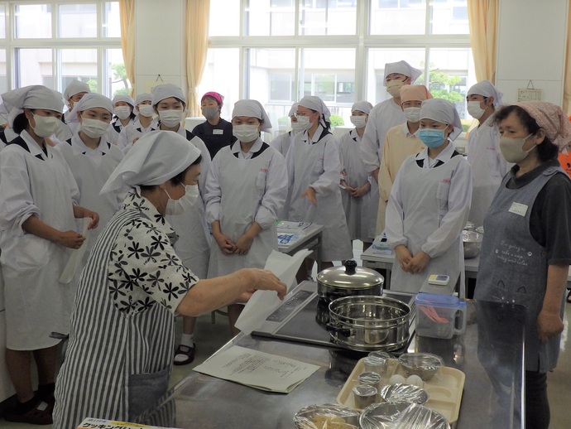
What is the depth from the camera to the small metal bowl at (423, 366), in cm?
156.2
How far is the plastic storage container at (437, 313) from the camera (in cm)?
184.4
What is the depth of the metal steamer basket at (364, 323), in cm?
169.4
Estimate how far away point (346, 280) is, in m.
2.010
